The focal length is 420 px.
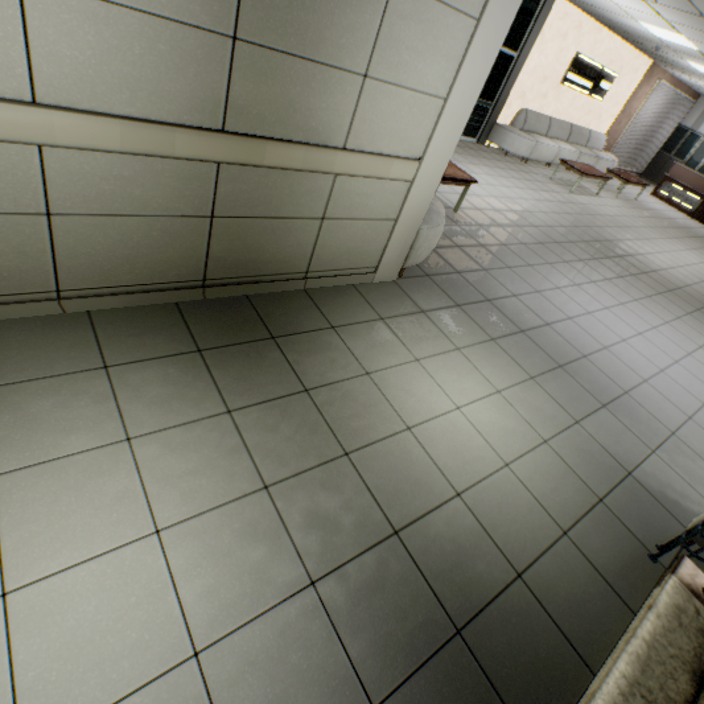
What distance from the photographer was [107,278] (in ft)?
8.53

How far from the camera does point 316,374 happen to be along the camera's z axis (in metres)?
2.87

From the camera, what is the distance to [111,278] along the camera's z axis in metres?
2.61

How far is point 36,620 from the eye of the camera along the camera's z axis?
5.28 feet

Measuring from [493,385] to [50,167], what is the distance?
3113 mm

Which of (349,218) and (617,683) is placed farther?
(349,218)

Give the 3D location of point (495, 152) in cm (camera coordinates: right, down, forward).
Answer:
(374, -517, 1045)

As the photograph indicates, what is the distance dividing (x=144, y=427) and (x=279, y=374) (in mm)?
823

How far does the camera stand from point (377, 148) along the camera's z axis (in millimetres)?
2911

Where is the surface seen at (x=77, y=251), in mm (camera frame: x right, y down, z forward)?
(-1502, -560, 2398)

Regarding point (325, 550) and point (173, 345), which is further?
point (173, 345)

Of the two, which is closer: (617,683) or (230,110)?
(617,683)

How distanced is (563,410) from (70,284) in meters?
3.59

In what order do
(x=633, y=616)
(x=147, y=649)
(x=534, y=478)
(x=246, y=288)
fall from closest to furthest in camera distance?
(x=147, y=649), (x=633, y=616), (x=534, y=478), (x=246, y=288)

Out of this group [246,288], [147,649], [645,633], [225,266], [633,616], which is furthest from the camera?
[246,288]

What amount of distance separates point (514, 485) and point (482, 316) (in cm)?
190

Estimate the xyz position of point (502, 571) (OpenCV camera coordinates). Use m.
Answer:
(0.80, 1.15, 2.25)

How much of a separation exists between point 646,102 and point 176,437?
17.4 m

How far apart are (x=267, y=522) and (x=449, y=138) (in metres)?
2.92

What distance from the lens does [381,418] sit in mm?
2764

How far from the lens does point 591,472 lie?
118 inches

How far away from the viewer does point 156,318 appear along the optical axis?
2.79 meters

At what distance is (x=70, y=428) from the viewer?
2125mm
